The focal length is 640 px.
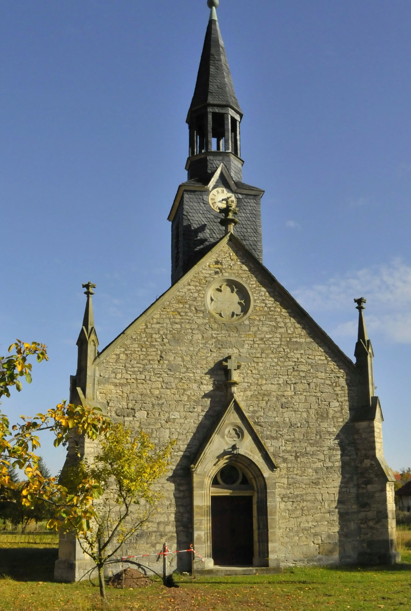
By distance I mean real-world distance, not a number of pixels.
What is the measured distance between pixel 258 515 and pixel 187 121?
15366 mm

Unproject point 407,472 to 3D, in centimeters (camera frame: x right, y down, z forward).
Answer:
(2273, 1880, 7230)

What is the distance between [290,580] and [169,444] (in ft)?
14.1

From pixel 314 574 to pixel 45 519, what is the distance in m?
17.5

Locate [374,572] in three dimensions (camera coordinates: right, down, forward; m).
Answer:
(4.22, 6.68, 16.07)

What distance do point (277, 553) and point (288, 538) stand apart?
561mm

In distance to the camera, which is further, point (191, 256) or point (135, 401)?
point (191, 256)

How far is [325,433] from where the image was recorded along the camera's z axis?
1816 centimetres

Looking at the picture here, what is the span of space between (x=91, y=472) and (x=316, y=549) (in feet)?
25.6

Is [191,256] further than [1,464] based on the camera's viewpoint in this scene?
Yes

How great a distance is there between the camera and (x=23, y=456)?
8.17 meters

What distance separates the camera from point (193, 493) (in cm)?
1665

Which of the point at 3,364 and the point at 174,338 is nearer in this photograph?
the point at 3,364

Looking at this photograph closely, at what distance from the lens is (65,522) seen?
884 cm

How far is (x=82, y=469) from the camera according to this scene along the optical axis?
1242cm

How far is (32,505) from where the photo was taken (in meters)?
8.41

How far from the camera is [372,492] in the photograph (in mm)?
17672

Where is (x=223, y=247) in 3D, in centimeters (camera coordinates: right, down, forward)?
(55, -176, 1948)

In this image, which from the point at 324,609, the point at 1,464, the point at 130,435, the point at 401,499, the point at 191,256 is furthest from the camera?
the point at 401,499

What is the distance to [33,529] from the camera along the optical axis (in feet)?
94.4

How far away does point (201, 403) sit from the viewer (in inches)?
697

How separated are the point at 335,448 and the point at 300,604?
640 cm

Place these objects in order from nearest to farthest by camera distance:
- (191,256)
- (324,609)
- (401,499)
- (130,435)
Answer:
(324,609) → (130,435) → (191,256) → (401,499)
